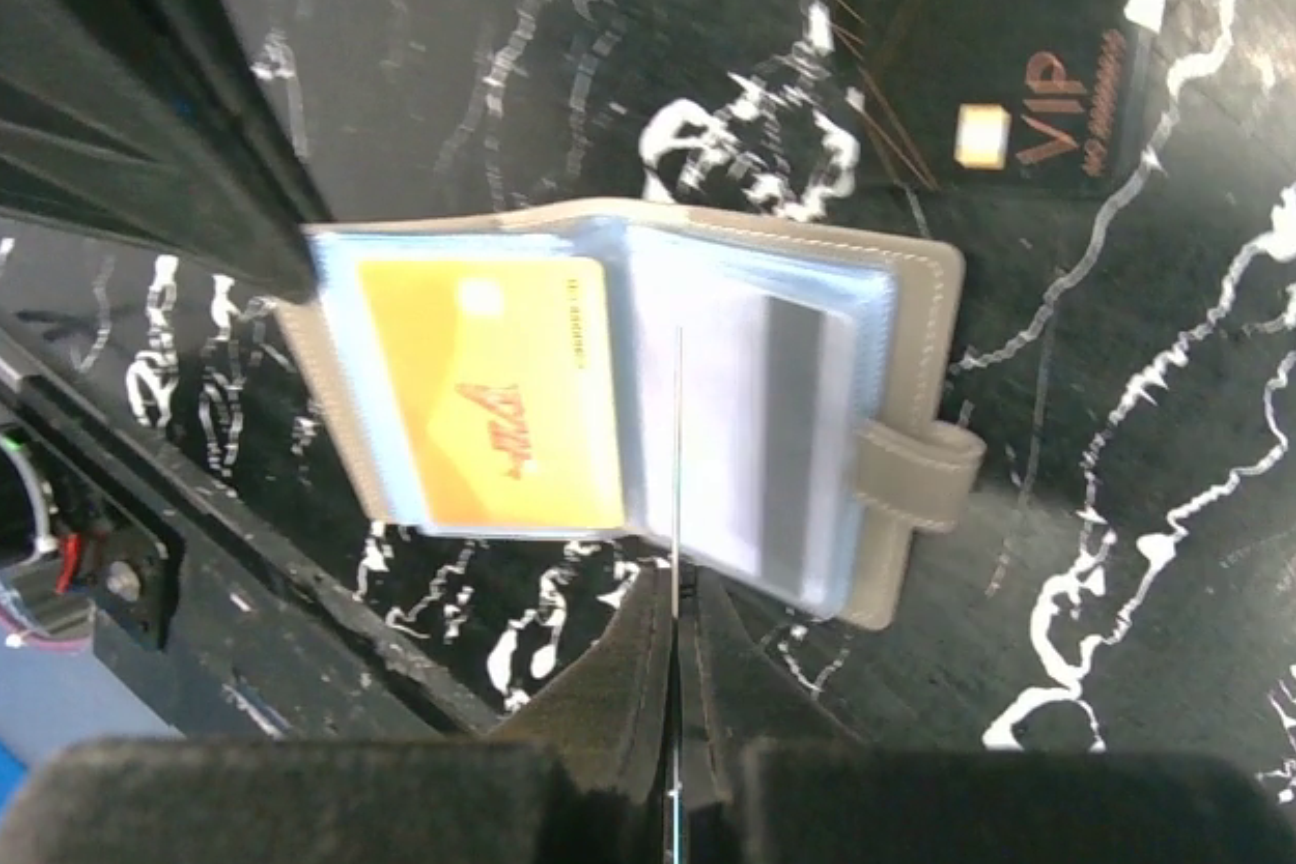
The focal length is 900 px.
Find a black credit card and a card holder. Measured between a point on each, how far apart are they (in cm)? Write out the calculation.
Black credit card: pixel (994, 50), depth ≈ 17.7 cm
Card holder: pixel (853, 471), depth ≈ 20.1 cm
Difference in the image plane ≈ 8.7 cm
Depth difference = 20.1 - 17.7 = 2.4 cm
Straight-line distance = √(difference in the image plane² + depth difference²) = √(8.7² + 2.4²) = 9.0 cm
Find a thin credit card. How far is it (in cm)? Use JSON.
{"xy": [488, 324], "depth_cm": 20.2}
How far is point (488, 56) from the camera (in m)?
0.246
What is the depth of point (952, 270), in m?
0.197
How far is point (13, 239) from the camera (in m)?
0.391
